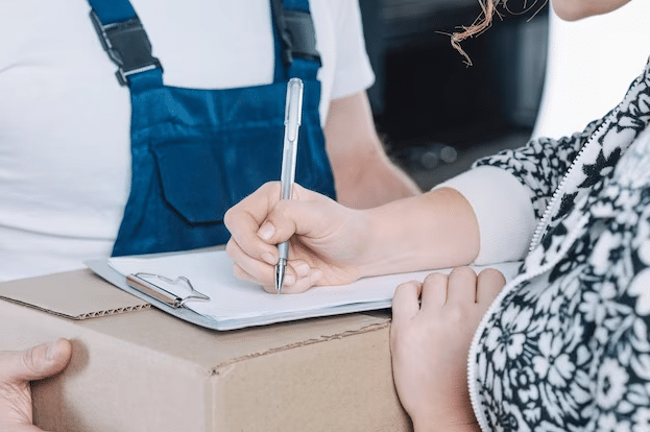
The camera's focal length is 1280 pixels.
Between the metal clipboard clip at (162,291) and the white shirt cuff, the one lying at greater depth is the white shirt cuff.
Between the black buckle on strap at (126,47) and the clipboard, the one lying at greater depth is the black buckle on strap.
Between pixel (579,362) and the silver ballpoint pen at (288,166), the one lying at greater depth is the silver ballpoint pen at (288,166).
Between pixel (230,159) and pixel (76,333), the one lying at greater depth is pixel (230,159).
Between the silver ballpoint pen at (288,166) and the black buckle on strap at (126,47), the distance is 237 millimetres.
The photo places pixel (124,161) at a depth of 1027 millimetres.
